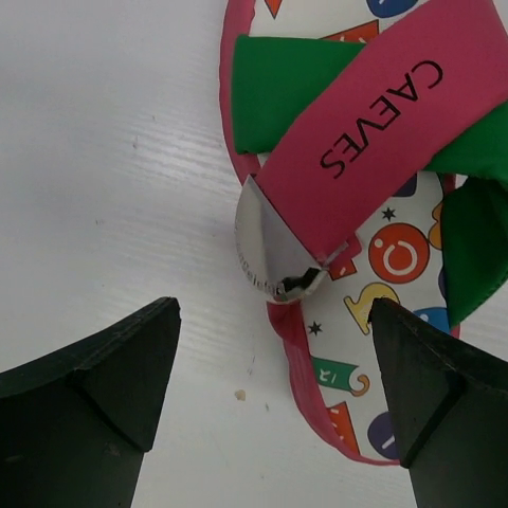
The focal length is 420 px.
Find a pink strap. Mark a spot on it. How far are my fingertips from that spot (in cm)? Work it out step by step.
Where the fingertips would meet: at (274, 305), depth ≈ 14.9 cm
Pink strap: at (434, 73), depth ≈ 12.5 cm
Ahead = object depth − fingertip depth = 12.5 − 14.9 = -2.4 cm
Right of the fingertips ≈ 4.9 cm
Down from the fingertips ≈ -7.3 cm
Straight-line distance = √(ahead² + right² + down²) = √((-2.4)² + 4.9² + (-7.3)²) = 9.1 cm
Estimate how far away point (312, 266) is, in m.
0.14
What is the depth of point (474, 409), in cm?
6.8
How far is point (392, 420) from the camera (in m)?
0.13
